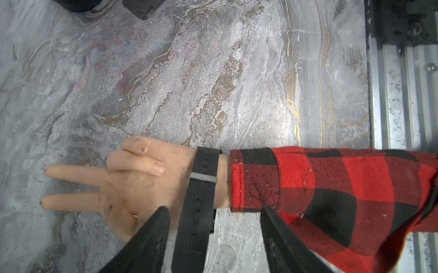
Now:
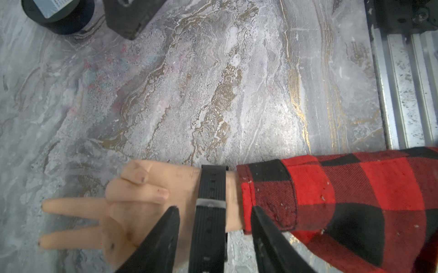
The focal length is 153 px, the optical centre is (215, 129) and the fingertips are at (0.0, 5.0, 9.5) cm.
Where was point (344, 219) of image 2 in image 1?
[321, 204]
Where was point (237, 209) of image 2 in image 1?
[226, 187]
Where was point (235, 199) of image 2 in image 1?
[225, 178]
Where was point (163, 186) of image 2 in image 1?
[160, 161]
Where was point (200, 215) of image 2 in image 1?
[192, 187]
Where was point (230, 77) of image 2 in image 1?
[232, 69]
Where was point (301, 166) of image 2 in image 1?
[288, 154]
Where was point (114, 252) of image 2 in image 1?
[112, 213]
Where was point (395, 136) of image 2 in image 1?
[380, 139]
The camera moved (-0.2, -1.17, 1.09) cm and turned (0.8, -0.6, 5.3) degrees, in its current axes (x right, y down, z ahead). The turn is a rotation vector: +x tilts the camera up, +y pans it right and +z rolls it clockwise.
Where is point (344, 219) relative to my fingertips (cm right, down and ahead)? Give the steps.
Match in image 1: (321, 204)
Lens distortion: small
Corrected for the turn = (321, 204) rotated by (-0.8, 0.6, -5.3) degrees = (331, 197)
Shift in y = 197 - 219 = -22 px
Pixels from centre = 197 - 129 = 68 px
Depth = (focal length * move down - pixels from centre * move ahead) / shift = (153 * (-1.17) - 68 * 1.09) / (-22) = (-179.01 - 74.12) / (-22) = -253.13 / (-22) = 11.5 cm
Right of the camera ≈ 9.7 cm
Down from the camera ≈ 6.4 cm
Offset = (right, down, depth) - fingertips = (9.7, 6.4, 11.5) - (0.0, 5.0, 9.5) = (9.7, 1.4, 2.0) cm
Would the fingertips close on that exact spot? no
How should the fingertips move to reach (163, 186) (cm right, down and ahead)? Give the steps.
Match in image 1: (160, 161)
Lens distortion: small
Corrected for the turn = (160, 161) rotated by (-0.8, 0.6, -5.3) degrees = (165, 168)
Shift in y = 168 - 186 = -18 px
Pixels from centre = 168 - 129 = 39 px
Depth = (focal length * move down - pixels from centre * move ahead) / shift = (153 * (-1.17) - 39 * 1.09) / (-18) = (-179.01 - 42.51) / (-18) = -221.52 / (-18) = 12.3 cm
Right of the camera ≈ -4.2 cm
Down from the camera ≈ 4.3 cm
Offset = (right, down, depth) - fingertips = (-4.2, 4.3, 12.3) - (0.0, 5.0, 9.5) = (-4.2, -0.7, 2.8) cm
Would the fingertips close on that exact spot? no
